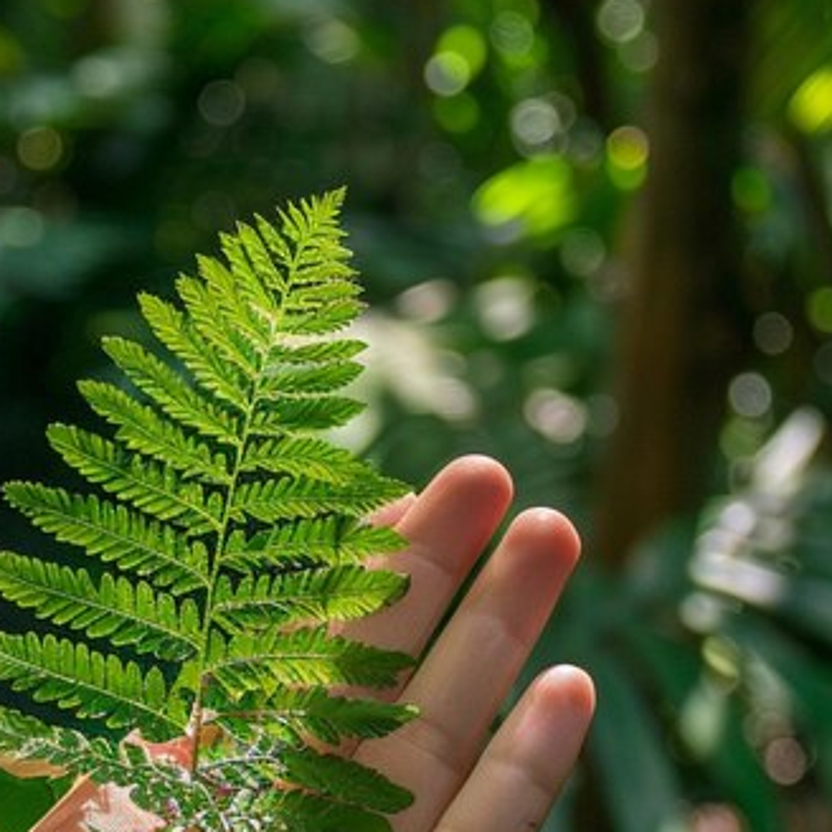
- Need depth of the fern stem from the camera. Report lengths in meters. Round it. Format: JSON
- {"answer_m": 0.45}
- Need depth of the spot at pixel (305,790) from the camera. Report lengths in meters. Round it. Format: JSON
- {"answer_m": 0.48}
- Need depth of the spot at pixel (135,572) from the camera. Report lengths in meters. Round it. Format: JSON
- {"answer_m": 0.47}
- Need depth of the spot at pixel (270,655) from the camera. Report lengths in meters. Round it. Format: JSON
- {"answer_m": 0.46}
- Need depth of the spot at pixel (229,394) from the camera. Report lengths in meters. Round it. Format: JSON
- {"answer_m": 0.44}
